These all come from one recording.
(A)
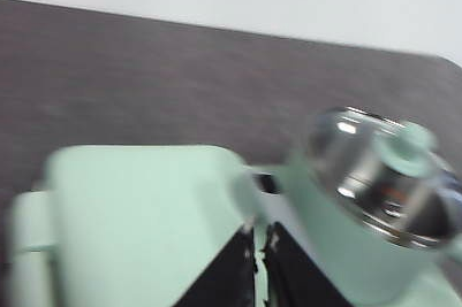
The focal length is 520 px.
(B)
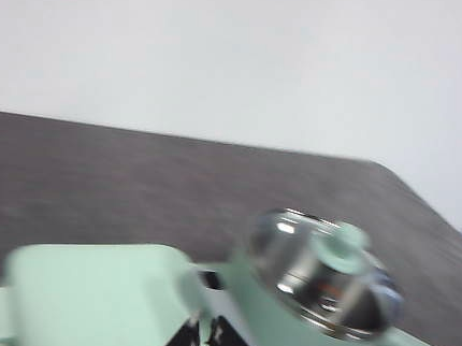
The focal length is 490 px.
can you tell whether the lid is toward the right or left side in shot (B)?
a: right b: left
a
